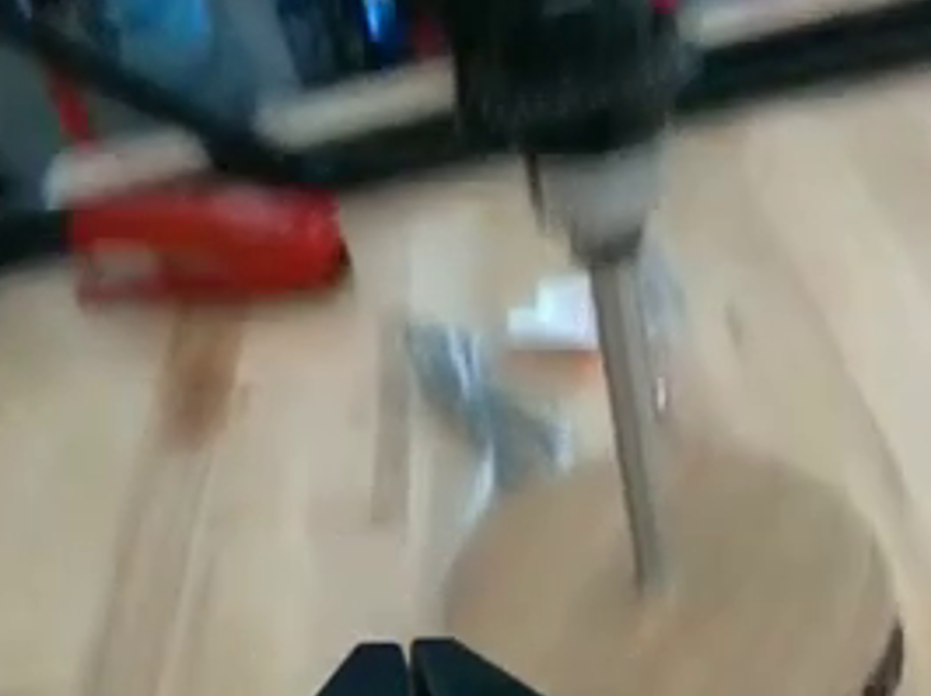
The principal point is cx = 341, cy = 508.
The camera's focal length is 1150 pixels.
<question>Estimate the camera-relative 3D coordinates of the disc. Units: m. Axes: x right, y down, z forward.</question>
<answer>[0.114, 0.053, 0.331]</answer>
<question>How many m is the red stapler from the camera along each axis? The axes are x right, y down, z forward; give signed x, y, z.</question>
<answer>[-0.055, -0.137, 0.634]</answer>
